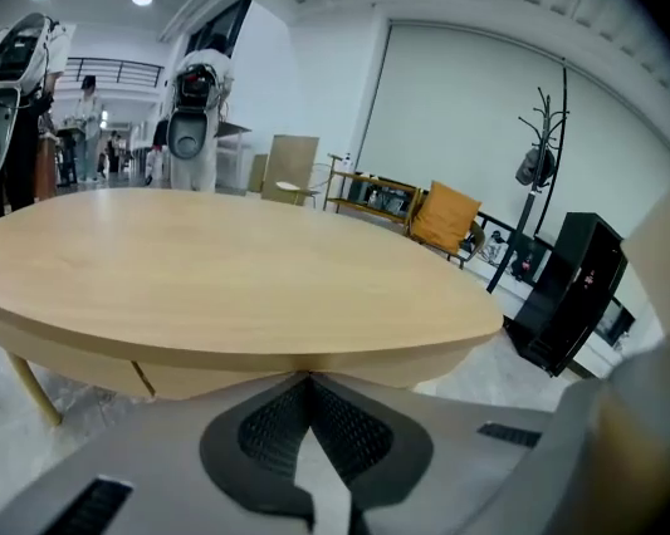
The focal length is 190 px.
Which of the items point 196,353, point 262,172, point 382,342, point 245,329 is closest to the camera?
point 196,353

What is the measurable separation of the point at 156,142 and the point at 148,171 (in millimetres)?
2541

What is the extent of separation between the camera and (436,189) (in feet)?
4.37

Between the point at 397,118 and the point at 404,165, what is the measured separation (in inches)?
18.37

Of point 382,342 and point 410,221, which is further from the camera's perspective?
point 410,221

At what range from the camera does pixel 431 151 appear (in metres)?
1.50

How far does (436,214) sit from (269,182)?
1.77 m

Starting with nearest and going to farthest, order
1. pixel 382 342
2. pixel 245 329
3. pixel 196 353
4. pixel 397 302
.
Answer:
pixel 196 353 → pixel 245 329 → pixel 382 342 → pixel 397 302

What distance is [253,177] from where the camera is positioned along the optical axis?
213.5 cm

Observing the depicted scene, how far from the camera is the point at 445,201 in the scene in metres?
1.30

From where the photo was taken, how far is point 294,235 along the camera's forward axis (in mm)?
260

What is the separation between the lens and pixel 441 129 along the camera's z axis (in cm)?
141.1

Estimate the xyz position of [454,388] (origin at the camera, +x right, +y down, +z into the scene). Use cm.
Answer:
(52.7, 50.5, 67.1)

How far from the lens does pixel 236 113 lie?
2.08 meters

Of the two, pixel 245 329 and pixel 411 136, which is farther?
pixel 411 136

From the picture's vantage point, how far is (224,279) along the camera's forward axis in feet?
0.39

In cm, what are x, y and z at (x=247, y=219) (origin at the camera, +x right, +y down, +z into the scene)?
(-13.7, -7.9, 27.7)

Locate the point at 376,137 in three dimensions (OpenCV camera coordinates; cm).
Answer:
(43.0, -126.9, 168.1)

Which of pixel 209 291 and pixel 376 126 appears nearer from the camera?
pixel 209 291

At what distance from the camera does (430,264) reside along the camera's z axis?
0.34m

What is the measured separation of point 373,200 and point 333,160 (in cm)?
65.5

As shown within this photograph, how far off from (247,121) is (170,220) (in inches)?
110.45

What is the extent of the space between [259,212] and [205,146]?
158.5 centimetres
